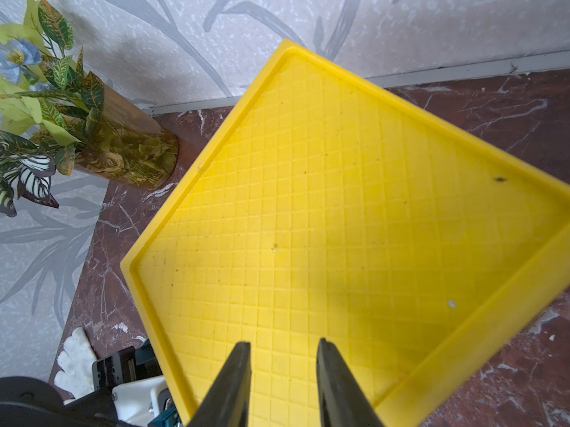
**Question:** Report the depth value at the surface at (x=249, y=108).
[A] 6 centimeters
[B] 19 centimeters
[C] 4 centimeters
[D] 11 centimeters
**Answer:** [B] 19 centimeters

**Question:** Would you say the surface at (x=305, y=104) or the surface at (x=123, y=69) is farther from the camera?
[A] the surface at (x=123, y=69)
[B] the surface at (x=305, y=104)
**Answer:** [A] the surface at (x=123, y=69)

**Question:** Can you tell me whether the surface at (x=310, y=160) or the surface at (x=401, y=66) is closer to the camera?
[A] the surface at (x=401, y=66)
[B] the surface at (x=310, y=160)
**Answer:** [B] the surface at (x=310, y=160)

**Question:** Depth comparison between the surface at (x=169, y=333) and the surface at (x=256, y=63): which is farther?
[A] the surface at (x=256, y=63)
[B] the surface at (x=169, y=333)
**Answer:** [A] the surface at (x=256, y=63)

